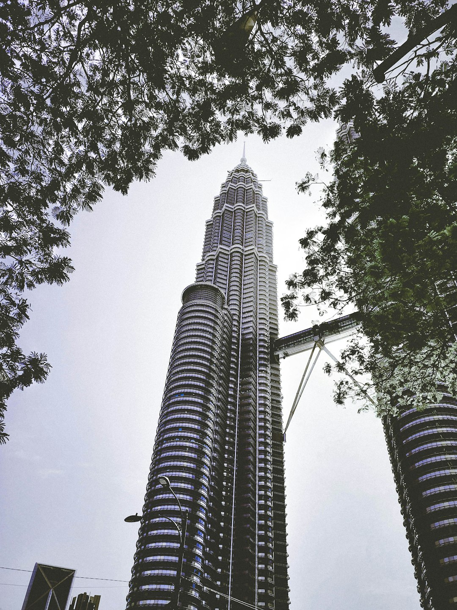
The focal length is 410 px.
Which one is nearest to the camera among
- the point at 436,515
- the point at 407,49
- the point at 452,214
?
the point at 407,49

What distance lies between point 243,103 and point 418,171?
446cm

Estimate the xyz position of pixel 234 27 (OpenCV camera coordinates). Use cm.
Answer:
(12, -548, 814)

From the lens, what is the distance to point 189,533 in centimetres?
7306

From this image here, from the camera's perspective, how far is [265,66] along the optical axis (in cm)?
945

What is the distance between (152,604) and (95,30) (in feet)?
253

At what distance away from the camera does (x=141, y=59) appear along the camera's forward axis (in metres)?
8.28

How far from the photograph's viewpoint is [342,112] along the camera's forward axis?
868cm

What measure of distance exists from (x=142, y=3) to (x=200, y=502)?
80.0 metres

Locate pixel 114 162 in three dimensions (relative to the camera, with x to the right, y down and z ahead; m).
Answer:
(-2.64, -3.30, 9.53)

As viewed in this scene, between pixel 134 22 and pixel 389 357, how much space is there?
8.85 meters

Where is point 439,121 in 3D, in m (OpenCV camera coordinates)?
(4.02, -3.48, 7.83)

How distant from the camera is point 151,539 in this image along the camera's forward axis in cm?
7106

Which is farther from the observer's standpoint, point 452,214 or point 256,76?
point 256,76

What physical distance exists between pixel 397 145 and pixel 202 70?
4.76 m

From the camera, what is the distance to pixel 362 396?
10.5 m

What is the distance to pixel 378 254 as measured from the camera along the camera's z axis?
743cm

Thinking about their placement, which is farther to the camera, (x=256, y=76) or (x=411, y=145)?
(x=256, y=76)

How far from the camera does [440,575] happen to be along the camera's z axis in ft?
213

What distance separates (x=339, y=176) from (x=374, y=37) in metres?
2.83

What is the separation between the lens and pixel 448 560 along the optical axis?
64875mm

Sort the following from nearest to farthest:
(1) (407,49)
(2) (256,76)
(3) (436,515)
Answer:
(1) (407,49) → (2) (256,76) → (3) (436,515)
